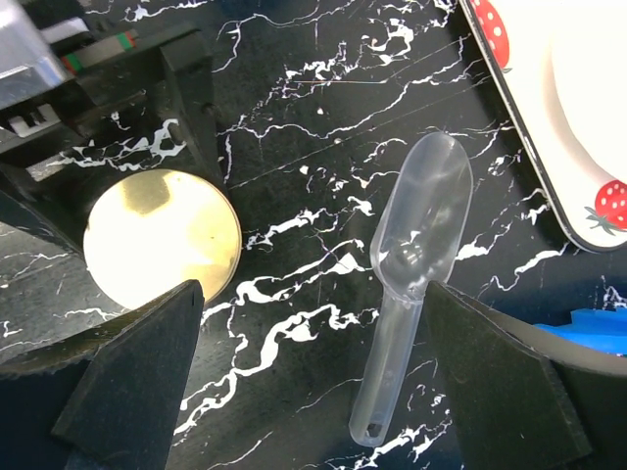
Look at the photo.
Query: Estimate the camera's range to point [160, 310].
Result: 4.4 in
Query: Please give distance of point [184, 41] from point [498, 69].
Result: 10.4 in
Query: Find the distance between point [67, 265] and point [478, 40].
Result: 14.3 in
Query: What's the range from the camera to point [498, 69]?
Result: 12.7 in
Query: How far away from the viewer does point [478, 40] sit?
Result: 12.5 in
Query: Please determine whether point [306, 88] is closer to the camera than point [67, 265].
Result: No
